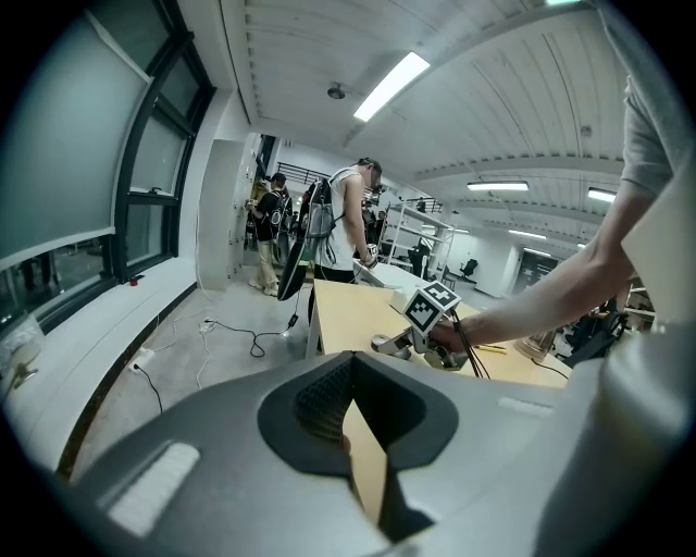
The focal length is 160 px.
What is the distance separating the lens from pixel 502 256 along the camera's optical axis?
390.4 centimetres

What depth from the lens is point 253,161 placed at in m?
1.96

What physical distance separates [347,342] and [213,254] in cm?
211.6

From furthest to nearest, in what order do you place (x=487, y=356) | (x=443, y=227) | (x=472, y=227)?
(x=472, y=227)
(x=443, y=227)
(x=487, y=356)

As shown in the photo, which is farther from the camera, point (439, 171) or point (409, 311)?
point (439, 171)

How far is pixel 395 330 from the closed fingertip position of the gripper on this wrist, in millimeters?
430

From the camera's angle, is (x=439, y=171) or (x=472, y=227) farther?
(x=472, y=227)

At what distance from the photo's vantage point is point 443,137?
1.97 meters

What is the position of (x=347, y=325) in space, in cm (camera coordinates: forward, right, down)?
(46.6, -1.0, 15.8)

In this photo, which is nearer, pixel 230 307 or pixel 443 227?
pixel 230 307

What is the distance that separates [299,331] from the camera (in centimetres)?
148.7

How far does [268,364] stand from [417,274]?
202.2cm

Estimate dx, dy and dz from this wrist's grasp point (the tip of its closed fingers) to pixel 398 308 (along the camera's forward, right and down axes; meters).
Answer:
(0.531, 0.185, 0.095)

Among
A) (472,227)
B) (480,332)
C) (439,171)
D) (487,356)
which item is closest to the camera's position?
(480,332)

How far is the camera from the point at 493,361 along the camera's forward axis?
387 millimetres

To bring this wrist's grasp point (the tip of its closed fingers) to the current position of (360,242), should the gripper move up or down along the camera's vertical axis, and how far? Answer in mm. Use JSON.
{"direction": "up", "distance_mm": 238}

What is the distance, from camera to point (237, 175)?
150.8 centimetres

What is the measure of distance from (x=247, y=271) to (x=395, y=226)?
3119 mm

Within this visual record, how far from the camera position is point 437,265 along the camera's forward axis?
175.09 inches

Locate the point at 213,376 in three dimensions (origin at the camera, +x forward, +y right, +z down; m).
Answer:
(0.744, -0.860, 0.661)

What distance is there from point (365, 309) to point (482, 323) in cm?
41.0

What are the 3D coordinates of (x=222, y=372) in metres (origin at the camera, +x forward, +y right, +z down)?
(0.803, -0.833, 0.655)

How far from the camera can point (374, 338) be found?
0.41m

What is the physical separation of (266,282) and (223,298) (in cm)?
57.1

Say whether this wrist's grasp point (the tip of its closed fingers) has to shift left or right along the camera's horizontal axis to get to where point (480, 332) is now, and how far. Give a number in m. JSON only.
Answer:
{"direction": "right", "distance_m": 0.213}

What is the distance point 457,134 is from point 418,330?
9.895ft

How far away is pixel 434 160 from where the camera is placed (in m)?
2.75
